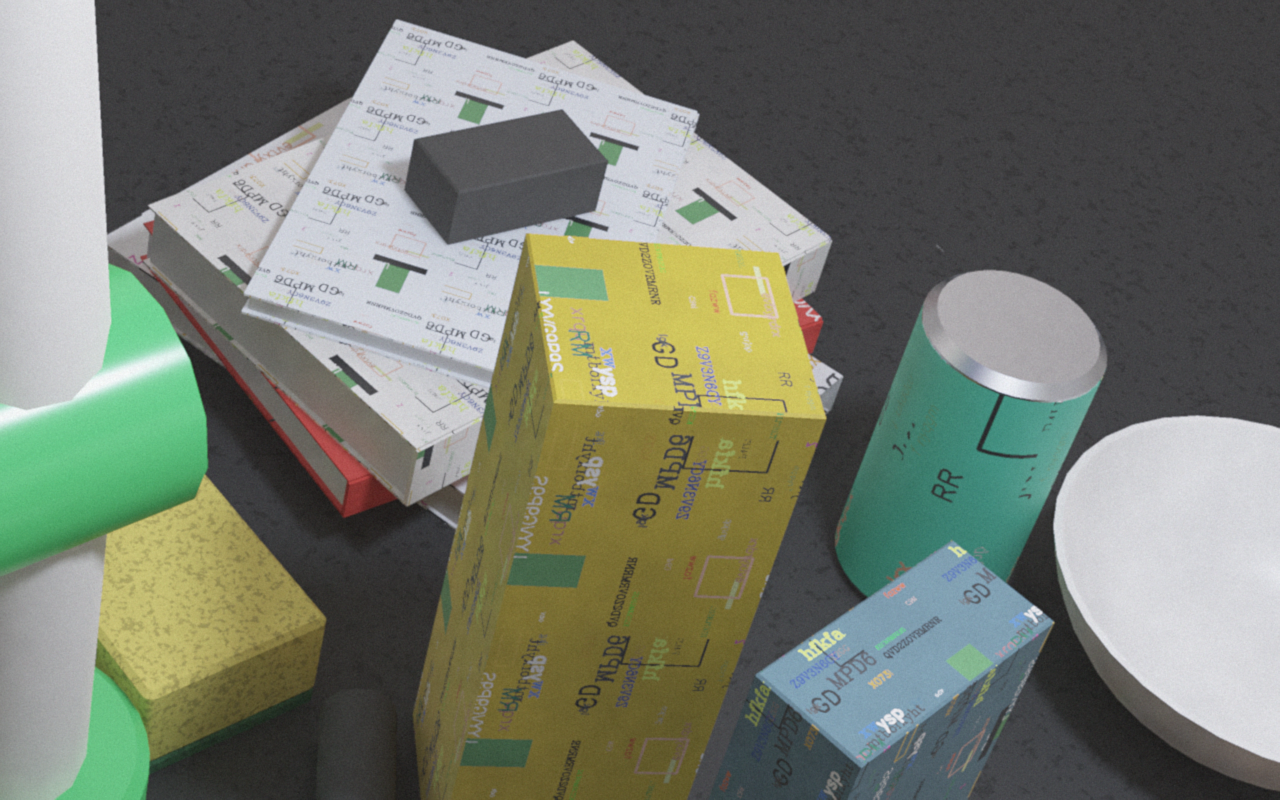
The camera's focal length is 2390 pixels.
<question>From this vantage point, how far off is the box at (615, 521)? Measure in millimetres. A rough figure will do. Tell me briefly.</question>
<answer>644 millimeters from the camera.</answer>
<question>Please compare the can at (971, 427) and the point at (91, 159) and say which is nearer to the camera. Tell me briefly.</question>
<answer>The point at (91, 159), I think.</answer>
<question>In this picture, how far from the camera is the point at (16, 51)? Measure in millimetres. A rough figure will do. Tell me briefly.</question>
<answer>Estimated at 539 millimeters.</answer>
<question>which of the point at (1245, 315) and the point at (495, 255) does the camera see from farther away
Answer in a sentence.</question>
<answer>The point at (1245, 315) is deeper.</answer>
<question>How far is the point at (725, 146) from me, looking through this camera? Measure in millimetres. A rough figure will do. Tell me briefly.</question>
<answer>About 1073 millimeters from the camera.</answer>
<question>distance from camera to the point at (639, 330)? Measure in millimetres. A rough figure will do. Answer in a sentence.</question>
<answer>It's 637 millimeters away.</answer>
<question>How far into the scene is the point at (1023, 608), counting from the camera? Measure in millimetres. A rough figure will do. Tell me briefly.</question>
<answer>Roughly 635 millimeters.</answer>
